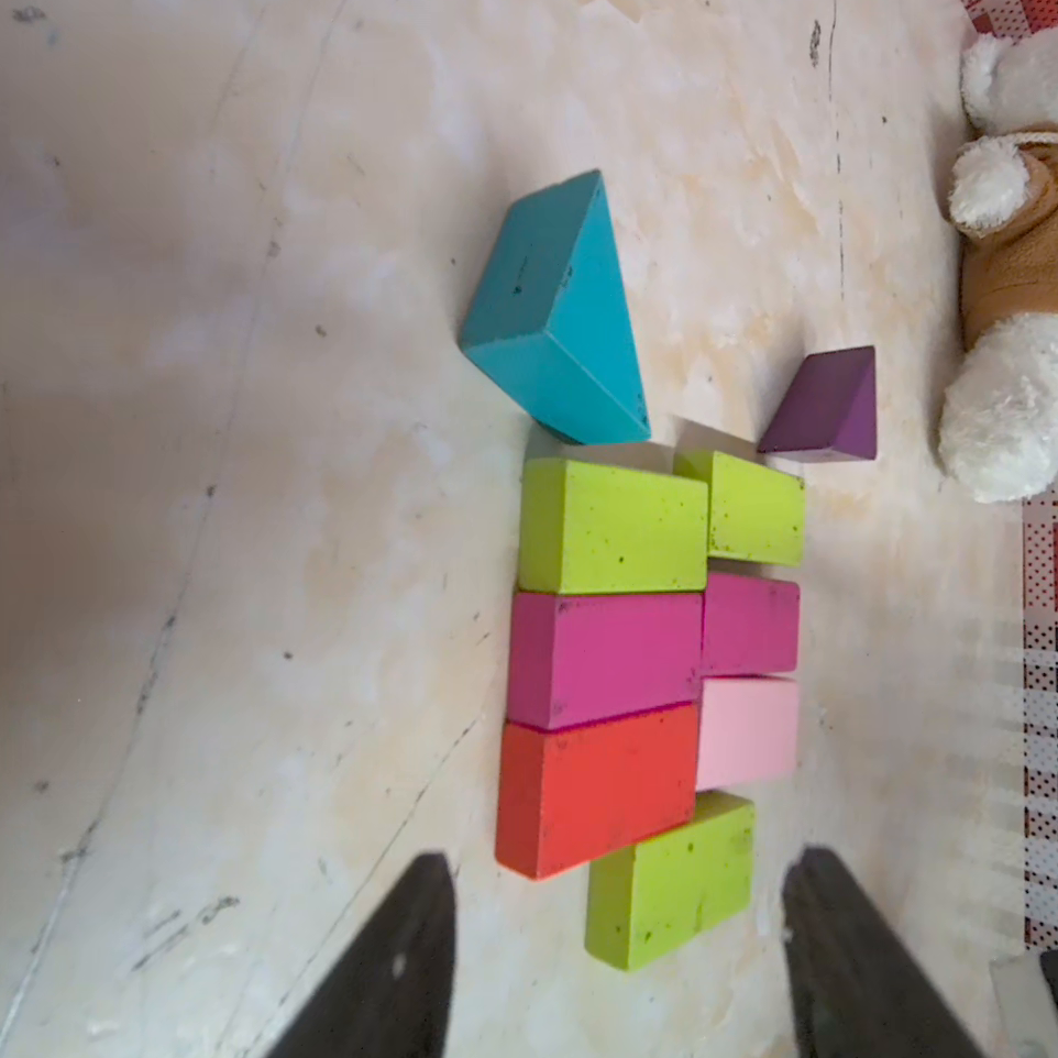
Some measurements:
- In the camera image, which way does the gripper travel when it goes straight from the purple triangle over to the blue block near (544,331): left or right?
- left
- To keep a tool well away from the blue block near (544,331), on which side of the purple triangle should it wait, left or right in the image?
- right
